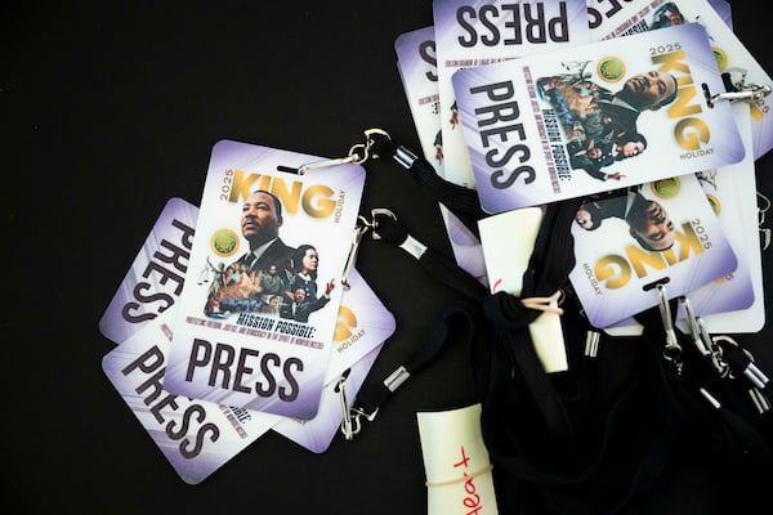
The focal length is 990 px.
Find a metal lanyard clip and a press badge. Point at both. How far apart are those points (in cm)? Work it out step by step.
Metal lanyard clip: at (670, 332), depth ≈ 32.4 cm
Press badge: at (595, 119), depth ≈ 33.2 cm
Gap across the image ≈ 7.5 cm
Depth gap = 33.2 − 32.4 = 0.8 cm
Straight-line distance = √(gap across the image² + depth gap²) = √(7.5² + 0.8²) = 7.5 cm
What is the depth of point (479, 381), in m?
0.330
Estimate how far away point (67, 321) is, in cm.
35.3
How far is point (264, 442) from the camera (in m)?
0.341
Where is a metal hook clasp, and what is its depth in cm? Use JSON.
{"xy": [352, 156], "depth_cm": 34.5}
